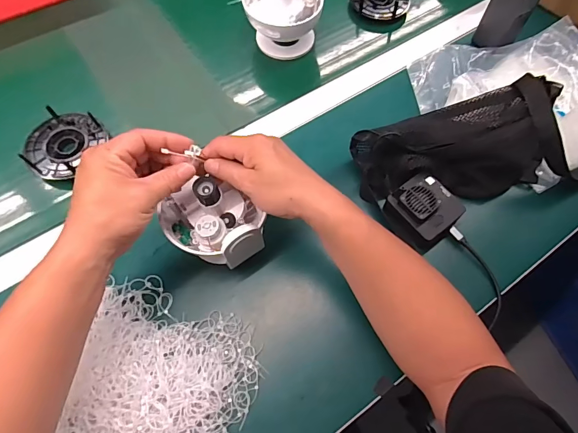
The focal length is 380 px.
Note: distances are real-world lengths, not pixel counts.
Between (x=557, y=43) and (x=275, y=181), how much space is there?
1.626ft

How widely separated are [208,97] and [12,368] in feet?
1.35

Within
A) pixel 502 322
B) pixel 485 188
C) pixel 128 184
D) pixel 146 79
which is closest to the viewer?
pixel 128 184

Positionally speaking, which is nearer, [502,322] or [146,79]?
[146,79]

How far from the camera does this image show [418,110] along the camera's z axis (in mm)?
550

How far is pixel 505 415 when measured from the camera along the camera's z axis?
27.6 centimetres

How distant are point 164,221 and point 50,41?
427 mm

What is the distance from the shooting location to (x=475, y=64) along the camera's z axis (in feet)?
1.89

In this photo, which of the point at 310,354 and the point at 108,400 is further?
the point at 310,354

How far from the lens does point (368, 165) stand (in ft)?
1.61

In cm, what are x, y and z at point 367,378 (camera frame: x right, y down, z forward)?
(9.0, 18.3, 42.5)

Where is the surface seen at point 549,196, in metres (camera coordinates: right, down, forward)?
(0.347, -0.026, 0.482)

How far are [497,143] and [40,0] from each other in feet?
2.37

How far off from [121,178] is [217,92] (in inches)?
11.07

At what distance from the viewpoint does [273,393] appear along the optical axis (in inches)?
16.52

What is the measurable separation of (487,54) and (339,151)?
28.5 centimetres

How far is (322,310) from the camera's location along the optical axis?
455 mm

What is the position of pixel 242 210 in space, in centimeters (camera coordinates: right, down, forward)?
(-5.0, -0.6, 43.0)

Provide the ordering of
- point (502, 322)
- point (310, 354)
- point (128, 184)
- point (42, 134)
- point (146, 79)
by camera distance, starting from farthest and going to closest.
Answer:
point (502, 322) > point (146, 79) > point (42, 134) > point (310, 354) > point (128, 184)

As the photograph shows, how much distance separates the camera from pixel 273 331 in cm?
44.5

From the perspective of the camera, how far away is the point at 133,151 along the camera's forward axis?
0.36m

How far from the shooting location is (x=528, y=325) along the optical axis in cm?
102.6

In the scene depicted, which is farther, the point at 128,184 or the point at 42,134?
the point at 42,134
